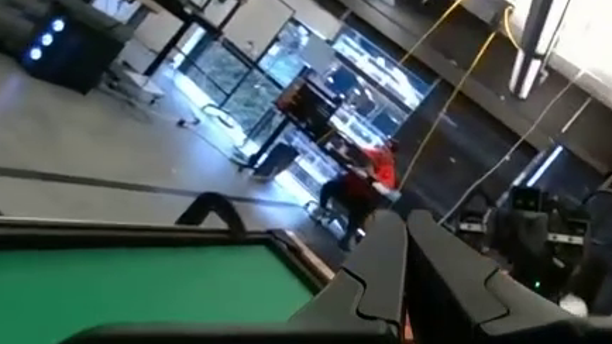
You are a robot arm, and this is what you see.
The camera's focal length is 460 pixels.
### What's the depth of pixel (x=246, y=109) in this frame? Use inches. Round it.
196 inches

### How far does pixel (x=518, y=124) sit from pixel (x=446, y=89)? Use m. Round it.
0.83 metres

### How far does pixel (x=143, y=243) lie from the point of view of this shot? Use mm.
562 millimetres

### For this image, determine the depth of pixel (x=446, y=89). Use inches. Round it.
185 inches

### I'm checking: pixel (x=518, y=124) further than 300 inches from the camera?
no

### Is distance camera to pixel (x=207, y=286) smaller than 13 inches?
no

